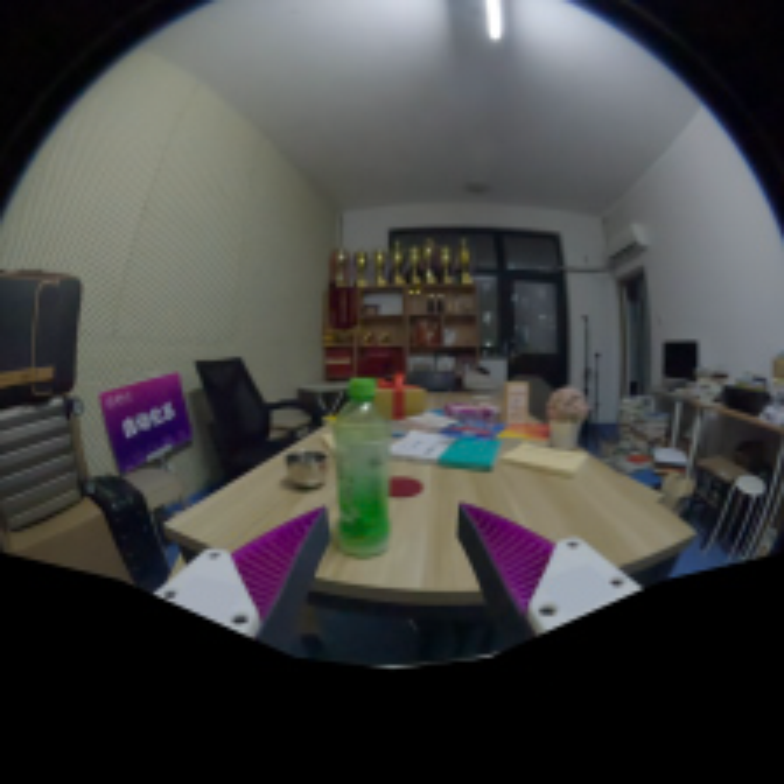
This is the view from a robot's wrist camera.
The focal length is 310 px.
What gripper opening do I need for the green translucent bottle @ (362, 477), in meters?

Approximately 0.055 meters.

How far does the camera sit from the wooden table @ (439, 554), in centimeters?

The depth is 34.2 centimeters.

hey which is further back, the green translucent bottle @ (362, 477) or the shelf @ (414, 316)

I think the shelf.

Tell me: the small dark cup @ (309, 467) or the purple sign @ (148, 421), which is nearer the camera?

Looks like the small dark cup.

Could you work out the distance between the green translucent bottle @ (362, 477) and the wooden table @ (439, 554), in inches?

The distance is about 5.7 inches.

